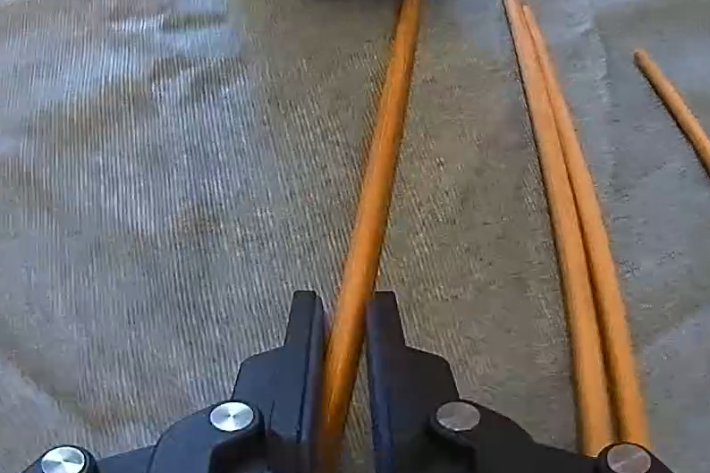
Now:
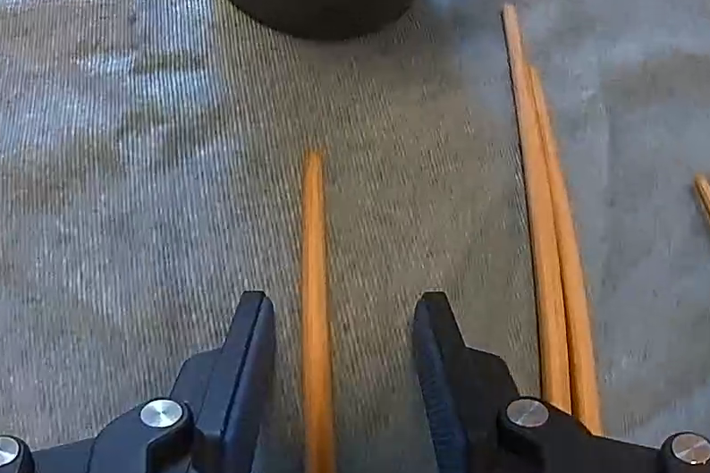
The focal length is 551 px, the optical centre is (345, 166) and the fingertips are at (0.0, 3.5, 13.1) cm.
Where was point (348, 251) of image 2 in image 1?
[363, 165]
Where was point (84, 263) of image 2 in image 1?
[120, 187]
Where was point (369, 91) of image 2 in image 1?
[376, 33]
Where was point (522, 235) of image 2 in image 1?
[529, 148]
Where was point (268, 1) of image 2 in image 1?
out of view
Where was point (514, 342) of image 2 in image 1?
[531, 244]
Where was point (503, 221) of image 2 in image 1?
[510, 136]
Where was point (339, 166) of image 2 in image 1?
[352, 95]
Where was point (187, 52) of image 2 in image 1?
[209, 11]
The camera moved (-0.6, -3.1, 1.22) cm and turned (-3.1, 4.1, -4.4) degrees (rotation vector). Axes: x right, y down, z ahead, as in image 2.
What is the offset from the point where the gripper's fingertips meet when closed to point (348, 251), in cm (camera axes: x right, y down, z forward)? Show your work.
Match in image 1: (363, 165)
Lens distortion: small
Corrected for the turn = (363, 165) rotated by (3.1, -4.1, 4.4) degrees = (325, 135)
Disparity in y = 135 - 251 = -116 px
Pixels from centre = 135 - 166 = -31 px
Depth = (focal length * move down - pixels from centre * move ahead) / disparity = (551 * (-3.1) - (-31) * 1.22) / (-116) = (-1708.1 - (-37.82)) / (-116) = -1670.28 / (-116) = 14.4 cm
Right of the camera = (x - centre x) * depth / focal length = (348 - 345) * 14.4 / 551 = 0.1 cm
Down from the camera = (y - centre y) * depth / focal length = (251 - 166) * 14.4 / 551 = 2.2 cm
Offset = (right, down, depth) - fingertips = (0.1, 2.2, 14.4) - (0.0, 3.5, 13.1) = (0.1, -1.3, 1.3) cm
Between the fingers? no
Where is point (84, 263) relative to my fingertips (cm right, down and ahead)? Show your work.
Match in image 1: (120, 187)
Lens distortion: too large to triangulate
Depth ~ 12.4 cm
Right of the camera ~ -6.5 cm
Down from the camera ~ 2.4 cm
Offset = (right, down, depth) - fingertips = (-6.5, 2.4, 12.4) - (0.0, 3.5, 13.1) = (-6.5, -1.1, -0.7) cm
Between the fingers? no
